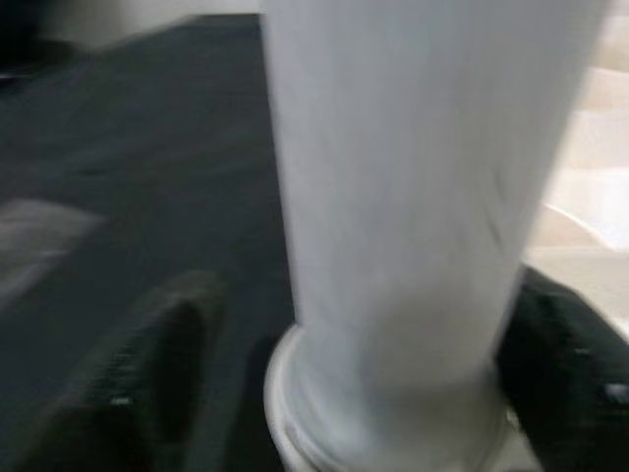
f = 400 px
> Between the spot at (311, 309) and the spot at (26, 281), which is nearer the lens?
The spot at (311, 309).
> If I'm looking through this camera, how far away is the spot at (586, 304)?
Roughly 6.9 centimeters.
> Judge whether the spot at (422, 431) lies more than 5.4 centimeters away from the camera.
Yes.
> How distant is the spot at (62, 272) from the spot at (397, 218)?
Roughly 19.1 centimeters.
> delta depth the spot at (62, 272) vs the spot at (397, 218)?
Roughly 13.6 centimeters.
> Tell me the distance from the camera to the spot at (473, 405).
Roughly 7.5 centimeters.
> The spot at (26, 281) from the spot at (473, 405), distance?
Roughly 19.8 centimeters.
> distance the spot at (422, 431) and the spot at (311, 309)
Roughly 3.4 centimeters.
